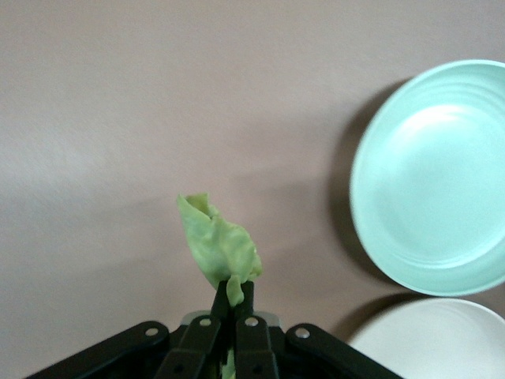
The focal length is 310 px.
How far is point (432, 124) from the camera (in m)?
0.264
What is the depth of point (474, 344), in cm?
29.9
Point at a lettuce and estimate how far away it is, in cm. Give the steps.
Position in the image: (217, 247)
Opposite edges: (187, 196), (245, 282)
Size in the image = sqrt((245 - 187)**2 + (282 - 196)**2) = 104 px
Physical size ~ 5.1 cm
Depth = focal length * physical size / size in the image = 310 * 5.1 / 104 = 15.2 cm
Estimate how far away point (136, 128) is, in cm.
24.4
